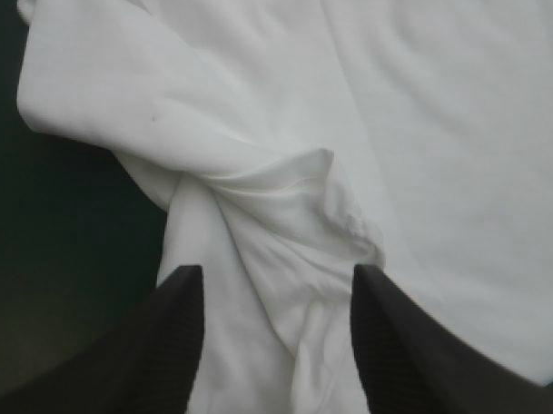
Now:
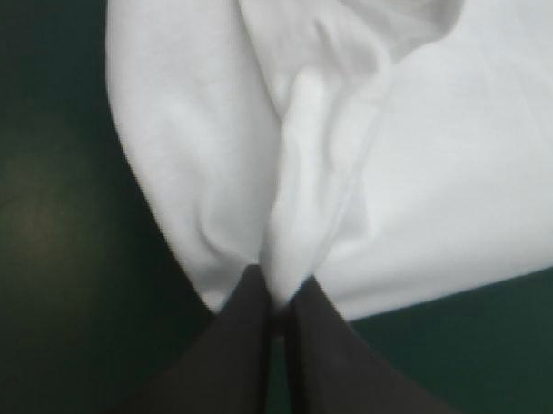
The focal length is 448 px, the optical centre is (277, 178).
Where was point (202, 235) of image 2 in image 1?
out of view
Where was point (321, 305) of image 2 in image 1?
on the gripper
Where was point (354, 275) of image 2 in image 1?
out of view
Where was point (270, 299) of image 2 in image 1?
on the gripper
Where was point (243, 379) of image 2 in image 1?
on the gripper
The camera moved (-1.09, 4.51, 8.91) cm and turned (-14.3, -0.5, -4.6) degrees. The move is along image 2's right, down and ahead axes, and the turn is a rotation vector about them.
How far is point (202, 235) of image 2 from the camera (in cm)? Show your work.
Match in image 1: out of view, so can't triangulate
Estimated depth ≈ 14.3 cm
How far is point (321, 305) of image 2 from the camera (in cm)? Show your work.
Match in image 1: it moves with the camera, so can't triangulate
Estimated depth ≈ 9.3 cm
